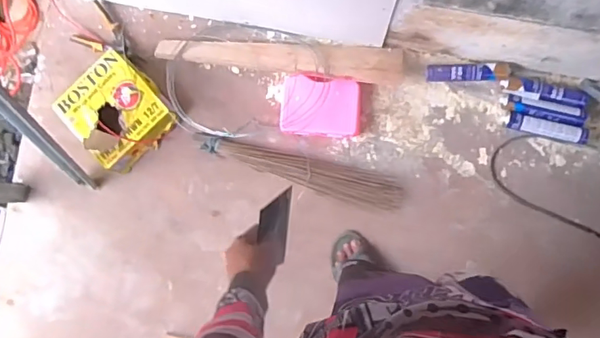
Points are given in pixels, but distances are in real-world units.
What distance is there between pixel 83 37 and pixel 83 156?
1.206ft

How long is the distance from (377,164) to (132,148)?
2.301 feet

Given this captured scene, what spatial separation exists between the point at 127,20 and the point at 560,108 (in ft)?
4.14

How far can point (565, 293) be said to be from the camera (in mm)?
1294

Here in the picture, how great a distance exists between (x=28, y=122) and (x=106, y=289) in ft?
1.83

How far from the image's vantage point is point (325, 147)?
4.692ft

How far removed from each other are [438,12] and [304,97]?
1.371ft

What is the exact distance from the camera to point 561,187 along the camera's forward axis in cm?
136.9

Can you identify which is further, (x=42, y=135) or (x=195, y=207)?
(x=195, y=207)

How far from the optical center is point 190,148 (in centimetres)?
144.4

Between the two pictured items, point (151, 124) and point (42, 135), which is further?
point (151, 124)

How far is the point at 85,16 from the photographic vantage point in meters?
1.51

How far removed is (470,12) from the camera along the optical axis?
42.06 inches

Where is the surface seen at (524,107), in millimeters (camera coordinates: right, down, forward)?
(608, -166, 1333)

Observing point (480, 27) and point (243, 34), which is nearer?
point (480, 27)

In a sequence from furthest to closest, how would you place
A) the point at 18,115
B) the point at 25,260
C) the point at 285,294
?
the point at 25,260 → the point at 285,294 → the point at 18,115

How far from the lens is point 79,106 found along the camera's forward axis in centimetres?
141.1

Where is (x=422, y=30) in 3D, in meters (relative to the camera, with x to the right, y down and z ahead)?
(0.302, -0.341, 1.216)

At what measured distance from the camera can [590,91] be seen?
1.33 m

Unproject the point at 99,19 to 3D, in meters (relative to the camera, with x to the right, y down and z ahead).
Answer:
(-0.612, -0.455, 1.503)

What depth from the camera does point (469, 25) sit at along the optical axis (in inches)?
45.12

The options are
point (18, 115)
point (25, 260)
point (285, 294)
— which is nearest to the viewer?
point (18, 115)

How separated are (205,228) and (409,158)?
2.046 feet
